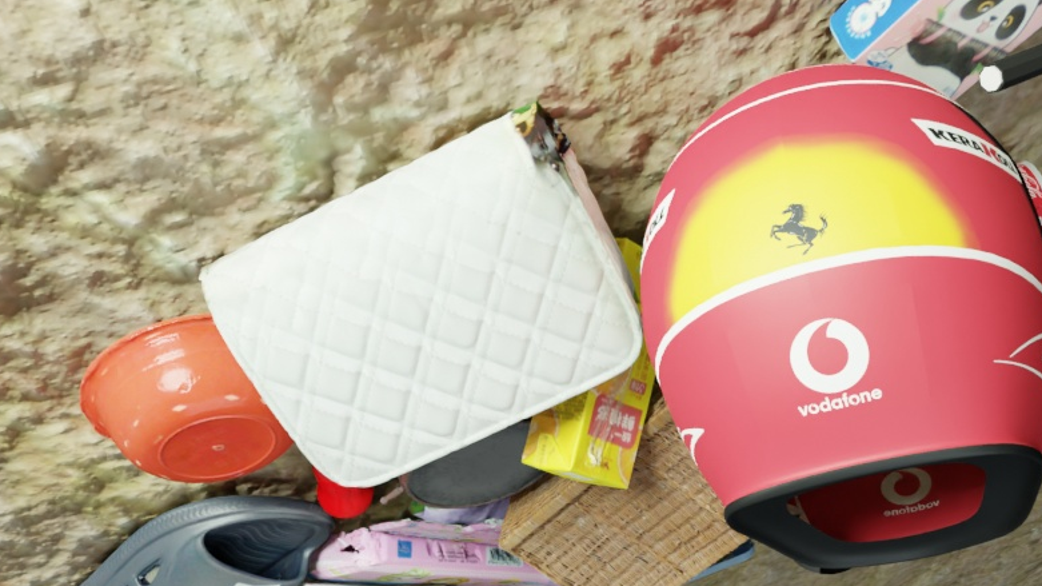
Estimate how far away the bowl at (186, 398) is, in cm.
68.5
